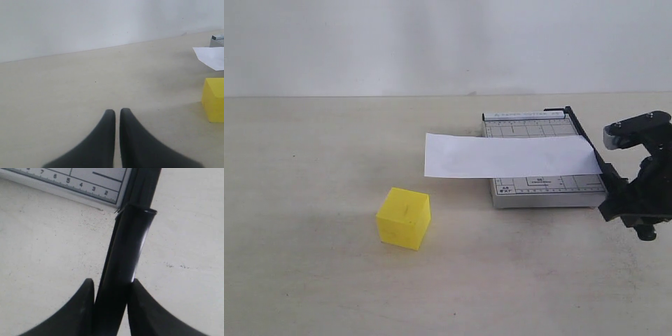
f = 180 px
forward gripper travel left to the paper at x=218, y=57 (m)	0.351
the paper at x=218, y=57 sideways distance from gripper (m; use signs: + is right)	0.250
